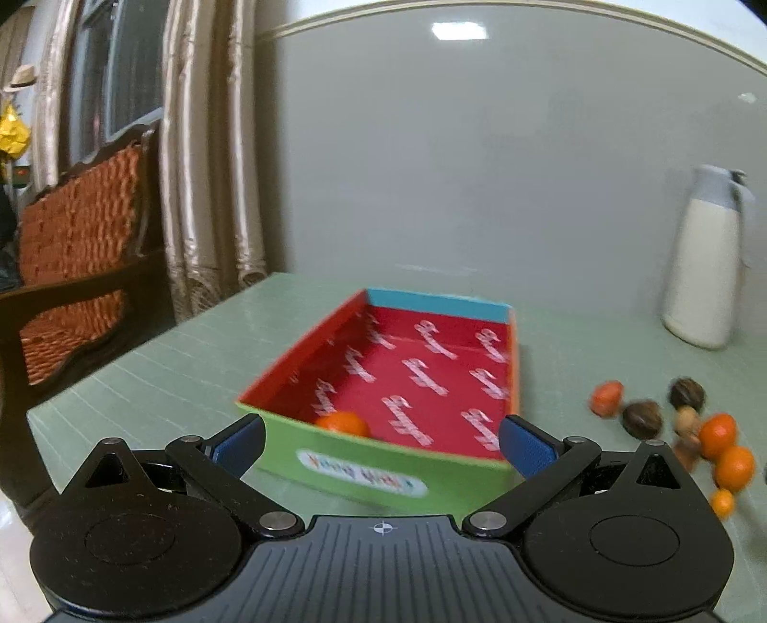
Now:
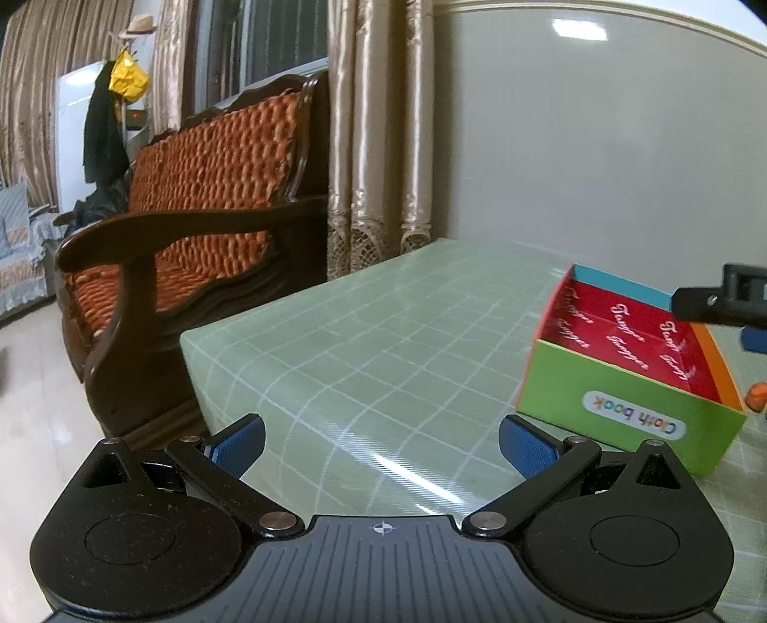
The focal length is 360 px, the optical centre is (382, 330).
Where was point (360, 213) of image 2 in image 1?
[192, 263]
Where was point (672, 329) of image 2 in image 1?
[494, 338]
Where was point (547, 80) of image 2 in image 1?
[366, 92]
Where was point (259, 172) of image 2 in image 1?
[111, 231]
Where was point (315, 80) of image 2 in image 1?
[152, 130]
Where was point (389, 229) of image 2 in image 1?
[228, 271]
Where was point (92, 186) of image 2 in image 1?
out of view
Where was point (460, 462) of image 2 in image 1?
hidden
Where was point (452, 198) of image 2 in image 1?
[285, 229]
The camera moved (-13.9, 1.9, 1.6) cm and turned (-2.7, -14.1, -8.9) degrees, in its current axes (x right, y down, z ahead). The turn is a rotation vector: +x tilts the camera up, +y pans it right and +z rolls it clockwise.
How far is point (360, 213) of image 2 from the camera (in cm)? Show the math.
In image 1: (192, 263)
Lens distortion: too large to triangulate
Depth by eye ≈ 68.4 cm
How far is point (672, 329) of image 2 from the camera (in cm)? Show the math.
In image 1: (494, 338)
Lens distortion: too large to triangulate
Depth by eye ≈ 33.0 cm
